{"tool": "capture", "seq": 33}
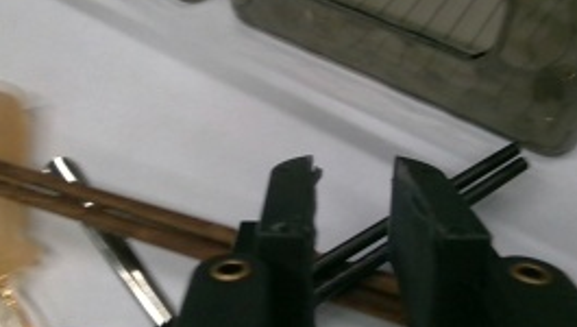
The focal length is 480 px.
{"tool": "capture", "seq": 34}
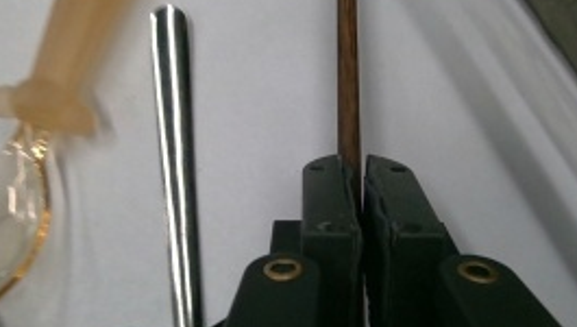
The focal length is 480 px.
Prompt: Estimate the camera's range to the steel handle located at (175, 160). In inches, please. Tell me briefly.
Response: Depth: 4.9 inches.

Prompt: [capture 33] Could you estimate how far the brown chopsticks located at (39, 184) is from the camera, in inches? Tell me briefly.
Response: Approximately 6.3 inches.

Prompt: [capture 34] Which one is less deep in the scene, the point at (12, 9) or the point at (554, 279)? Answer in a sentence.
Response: The closer one is the point at (554, 279).

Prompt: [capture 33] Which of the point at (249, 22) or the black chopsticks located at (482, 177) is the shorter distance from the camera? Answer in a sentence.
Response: That would be the black chopsticks located at (482, 177).

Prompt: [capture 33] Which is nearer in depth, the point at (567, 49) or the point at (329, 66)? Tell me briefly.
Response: The point at (567, 49), it seems.

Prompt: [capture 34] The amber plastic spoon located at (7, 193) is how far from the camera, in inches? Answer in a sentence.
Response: The depth is 4.8 inches.

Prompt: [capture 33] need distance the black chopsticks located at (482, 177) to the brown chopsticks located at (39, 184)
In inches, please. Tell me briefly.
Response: About 5.8 inches.

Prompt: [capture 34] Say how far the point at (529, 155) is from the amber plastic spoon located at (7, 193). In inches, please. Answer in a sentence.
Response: That's roughly 5.3 inches.

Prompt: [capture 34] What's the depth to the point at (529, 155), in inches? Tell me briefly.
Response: Estimated at 4.8 inches.

